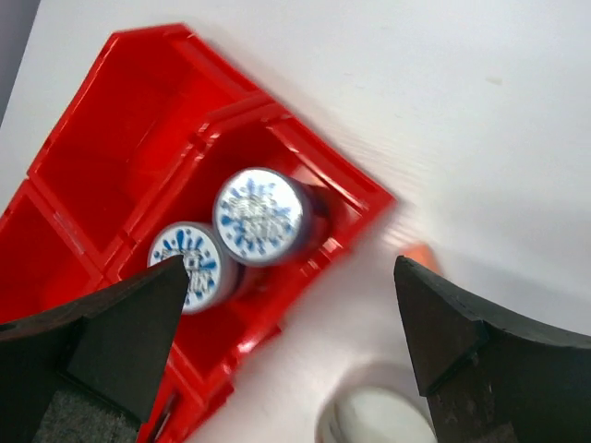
The rolls located at (260, 215) is on the left or the right of the end effector? -> Should be left.
Would the hand remain short of the rolls located at (260, 215) following a 5 cm forward move along its axis? True or false? -> true
